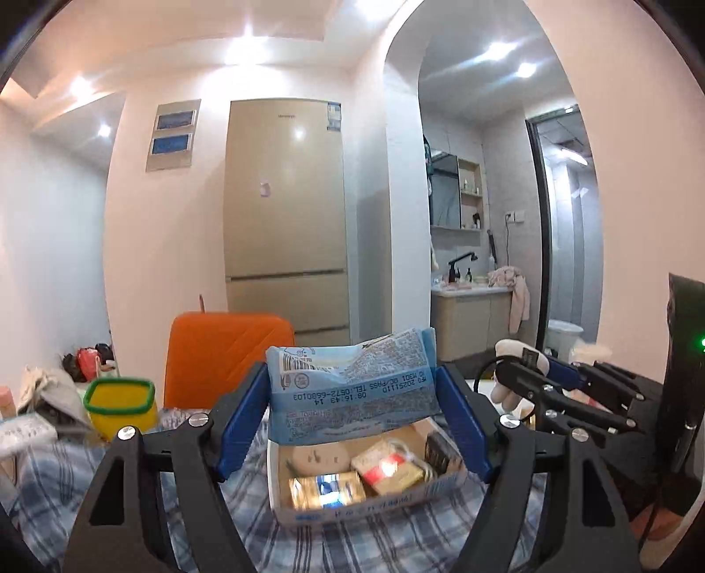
Camera-to-point (518, 321) range? [feet] Answer in a sentence. Answer: From where the picture was taken, point (518, 321) is about 5.3 ft away.
which of the tissue pack @ (350, 389) and the cardboard box @ (365, 506) does the camera see from farther away
Answer in a sentence. Answer: Out of the tissue pack @ (350, 389) and the cardboard box @ (365, 506), the one further from the camera is the cardboard box.
How far does the camera sit from point (162, 277)? [feet] Answer in a sentence. Answer: The scene depth at point (162, 277) is 4.3 ft.
Point (252, 75) — depth? [feet] Answer in a sentence. Answer: Point (252, 75) has a depth from the camera of 4.3 ft.
